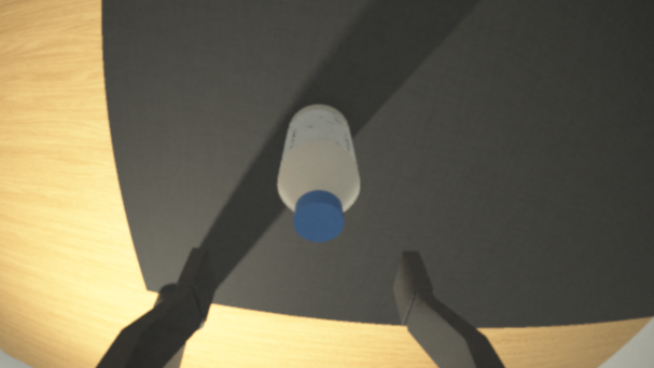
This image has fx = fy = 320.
How far should I advance the hand so its fingertips are level with the bottle? Round it.
approx. 7 centimeters
What's the along-axis gap between the gripper tips and the point at x=347, y=163? Round it.
approx. 8 centimeters
What's the range from the camera to the point at x=195, y=111? Round it.
approx. 28 centimeters
Tell me whether the point at x=195, y=111 sits left of the fingers.
yes
Which way is the point at x=347, y=163 from the gripper, left or right?
right
